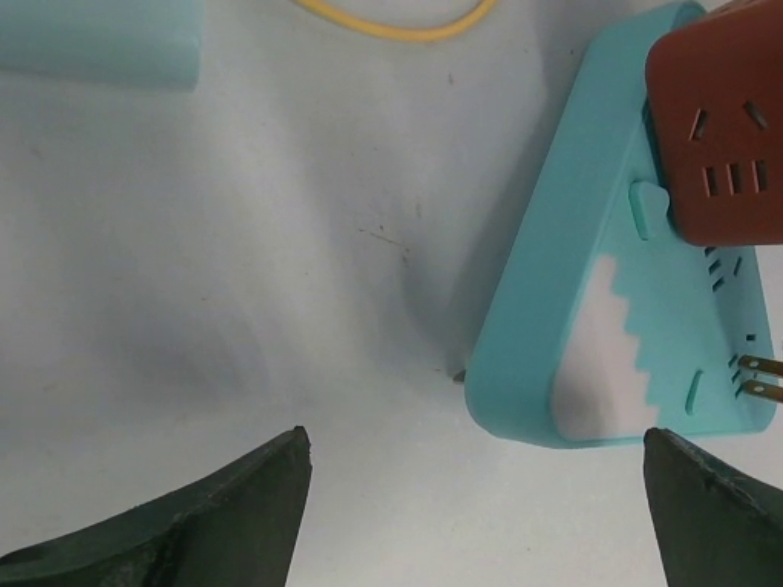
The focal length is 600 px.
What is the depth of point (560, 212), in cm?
16.2
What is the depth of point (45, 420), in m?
0.136
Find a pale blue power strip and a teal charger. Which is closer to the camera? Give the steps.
Pale blue power strip: at (621, 325), depth: about 15.9 cm
Teal charger: at (120, 42), depth: about 11.5 cm
Compare the depths: 11.5 < 15.9
Closer: teal charger
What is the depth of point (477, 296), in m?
0.189
